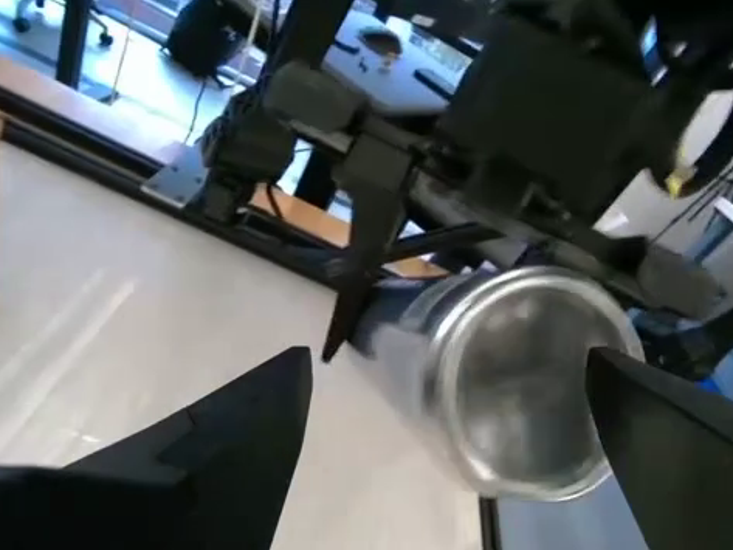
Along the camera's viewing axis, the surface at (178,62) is 2949 millimeters out.
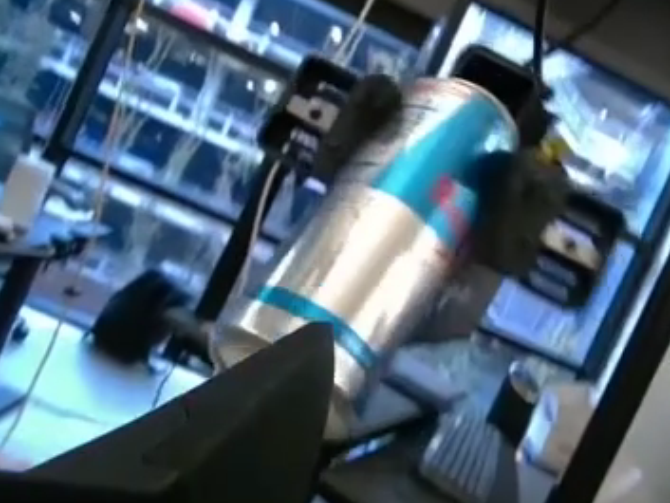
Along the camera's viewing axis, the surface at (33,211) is 2187 millimeters out.
